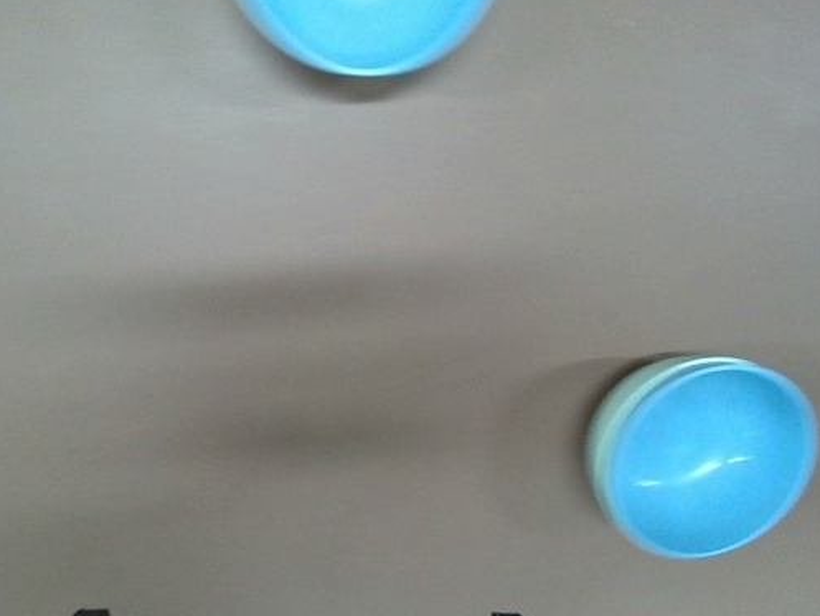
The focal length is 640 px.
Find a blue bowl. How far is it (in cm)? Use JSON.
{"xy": [713, 456], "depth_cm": 45.3}
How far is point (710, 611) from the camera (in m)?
0.53
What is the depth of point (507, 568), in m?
0.49
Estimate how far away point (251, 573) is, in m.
0.46
